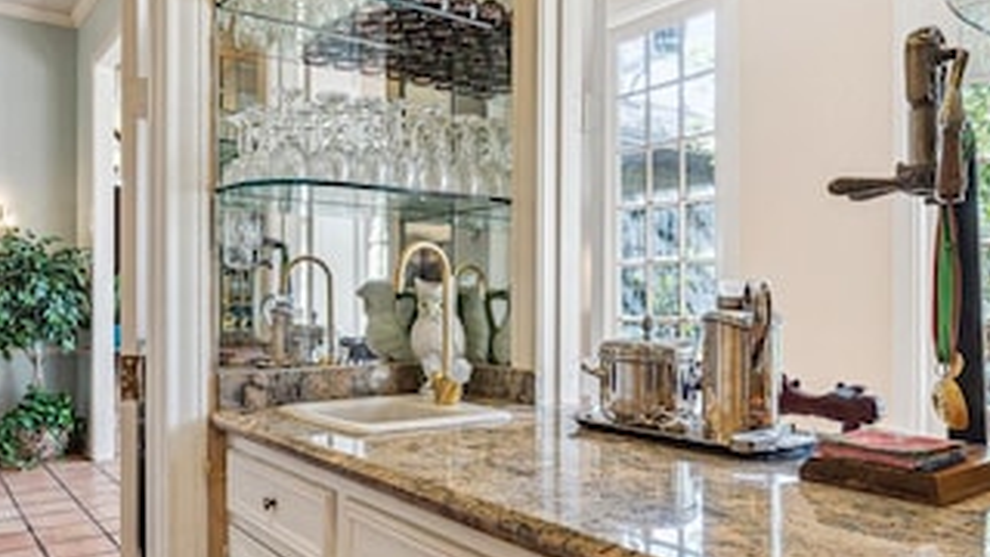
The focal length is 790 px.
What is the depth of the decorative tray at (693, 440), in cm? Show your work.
Edge pixels: (578, 426), (817, 441)
Physical size ≈ 38.5 cm
Size in pixels = √((817 - 578)² + (441 - 426)²) = 239 px
Distance = focal length × physical size / size in pixels = 790 × 38.5 / 239 = 127.3 cm
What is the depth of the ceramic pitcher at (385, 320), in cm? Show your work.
Edge pixels: (384, 278), (384, 362)
Physical size ≈ 21.4 cm
Size in pixels = 362 - 278 = 84 px
Distance = focal length × physical size / size in pixels = 790 × 21.4 / 84 = 201.3 cm
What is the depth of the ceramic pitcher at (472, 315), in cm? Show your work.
Edge pixels: (470, 265), (478, 366)
Physical size ≈ 25.9 cm
Size in pixels = √((478 - 470)² + (366 - 265)²) = 101 px
Distance = focal length × physical size / size in pixels = 790 × 25.9 / 101 = 202.6 cm
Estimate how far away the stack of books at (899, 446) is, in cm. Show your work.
Edge pixels: (820, 440), (965, 458)
Physical size ≈ 19.1 cm
Size in pixels = √((965 - 820)² + (458 - 440)²) = 146 px
Distance = focal length × physical size / size in pixels = 790 × 19.1 / 146 = 103.3 cm
